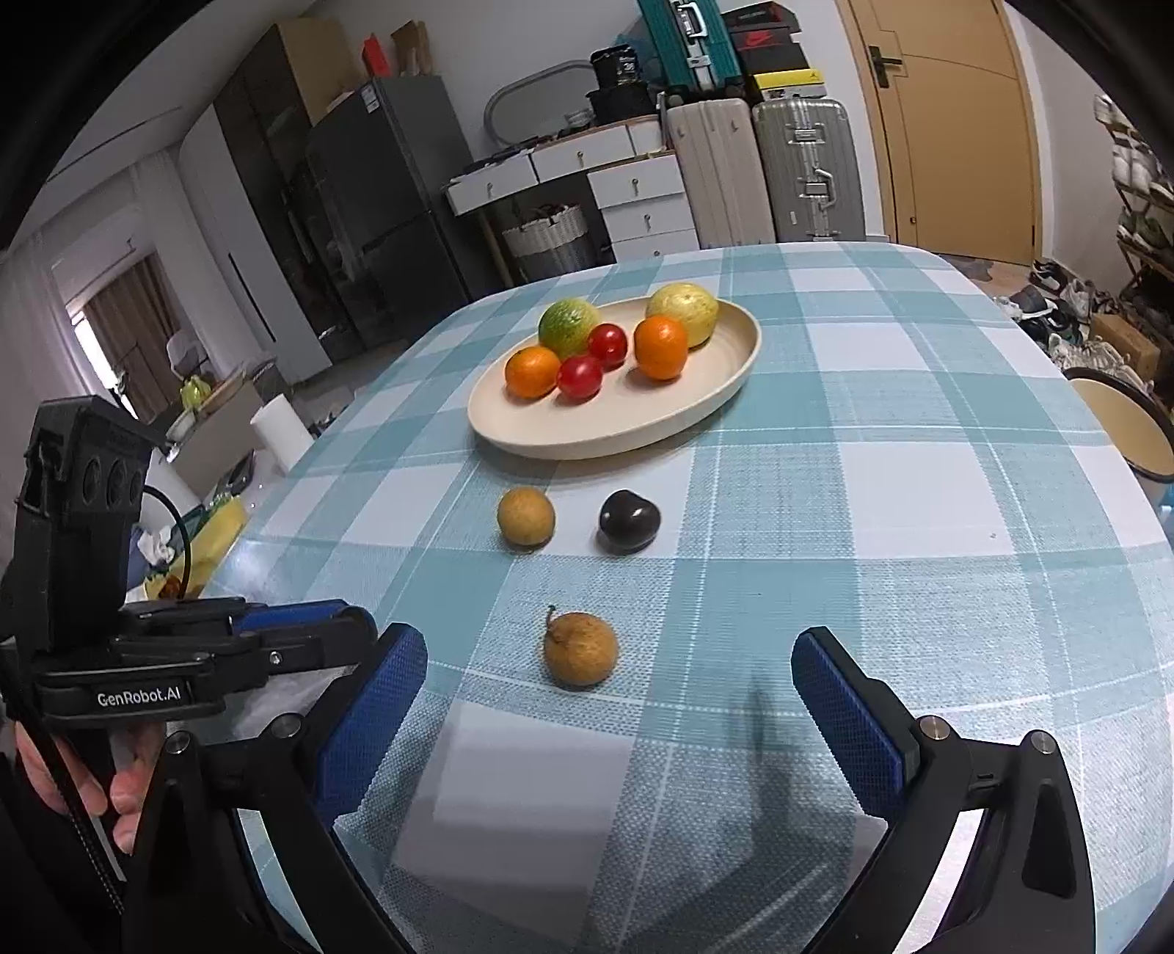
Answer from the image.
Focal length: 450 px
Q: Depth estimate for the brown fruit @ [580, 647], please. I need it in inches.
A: 5.9 in
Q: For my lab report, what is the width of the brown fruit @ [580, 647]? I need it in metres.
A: 0.027 m
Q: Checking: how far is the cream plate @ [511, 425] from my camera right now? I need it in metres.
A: 0.304 m
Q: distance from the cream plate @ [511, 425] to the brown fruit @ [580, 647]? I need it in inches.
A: 7.7 in
